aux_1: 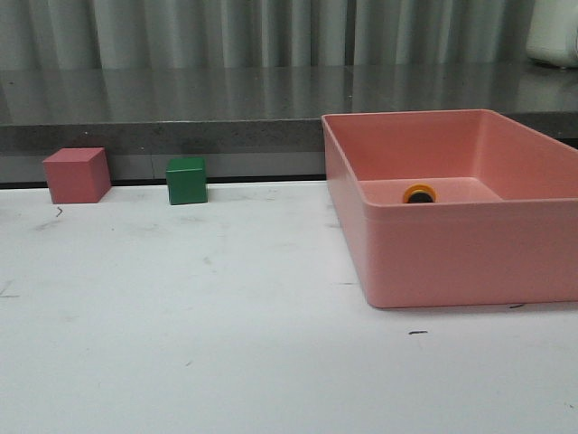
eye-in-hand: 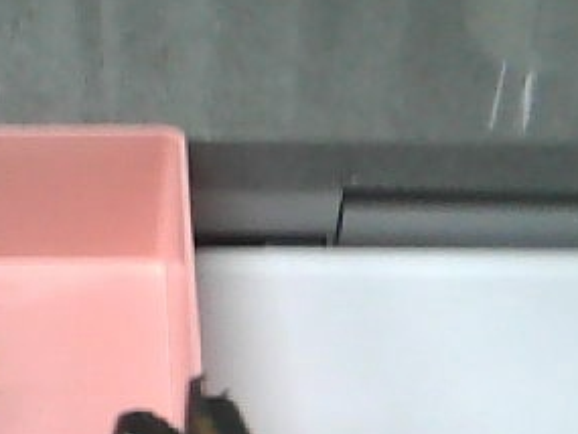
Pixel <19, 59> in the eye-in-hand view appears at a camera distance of 675 millimeters.
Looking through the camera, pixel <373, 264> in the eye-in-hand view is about 669 millimeters away.
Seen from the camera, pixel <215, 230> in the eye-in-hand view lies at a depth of 669 millimeters.
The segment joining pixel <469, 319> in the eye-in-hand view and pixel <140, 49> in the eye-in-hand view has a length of 291 millimeters.
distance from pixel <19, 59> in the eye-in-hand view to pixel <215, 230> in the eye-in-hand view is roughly 181 millimeters
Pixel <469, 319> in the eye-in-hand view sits 634 millimeters from the camera.
